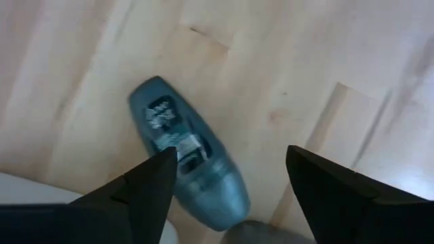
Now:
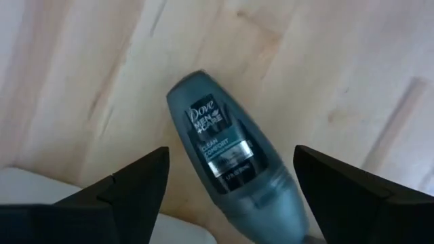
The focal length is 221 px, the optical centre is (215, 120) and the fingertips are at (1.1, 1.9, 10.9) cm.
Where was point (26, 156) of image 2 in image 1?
out of view
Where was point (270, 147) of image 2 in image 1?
[215, 139]
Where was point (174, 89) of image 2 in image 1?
[134, 92]
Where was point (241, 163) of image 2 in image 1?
[189, 153]
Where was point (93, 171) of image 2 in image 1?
[60, 167]
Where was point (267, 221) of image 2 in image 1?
[212, 201]
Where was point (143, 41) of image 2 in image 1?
[107, 51]
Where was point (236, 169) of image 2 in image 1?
[184, 158]
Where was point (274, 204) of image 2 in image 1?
[217, 186]
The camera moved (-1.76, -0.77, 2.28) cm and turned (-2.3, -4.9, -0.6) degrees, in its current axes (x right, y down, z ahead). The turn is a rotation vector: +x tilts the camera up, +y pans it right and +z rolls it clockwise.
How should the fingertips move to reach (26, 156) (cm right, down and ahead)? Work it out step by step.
Match in image 1: out of view, so can't triangulate
Depth ~ 15.6 cm
Right of the camera ~ -13.5 cm
Down from the camera ~ 2.5 cm
Offset = (right, down, depth) - fingertips = (-13.5, 2.5, 15.6) - (1.1, 1.9, 10.9) = (-14.6, 0.6, 4.7) cm
Would the fingertips close on that exact spot? no
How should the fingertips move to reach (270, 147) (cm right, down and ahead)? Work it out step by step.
Match in image 1: (215, 139)
Lens distortion: small
Corrected for the turn = (215, 139) rotated by (2.3, 4.9, 0.6) degrees = (234, 130)
Disparity in x = 234 - 270 = -36 px
Pixels from centre = 234 - 215 = 19 px
Depth = (focal length * move right - pixels from centre * move ahead) / disparity = (221 * (-1.76) - 19 * 2.28) / (-36) = (-388.96 - 43.32) / (-36) = -432.28 / (-36) = 12.0 cm
Right of the camera = (x - centre x) * depth / focal length = (270 - 215) * 12.0 / 221 = 3.0 cm
Down from the camera = (y - centre y) * depth / focal length = (147 - 120) * 12.0 / 221 = 1.5 cm
Offset = (right, down, depth) - fingertips = (3.0, 1.5, 12.0) - (1.1, 1.9, 10.9) = (1.9, -0.4, 1.1) cm
Would the fingertips close on that exact spot? maybe
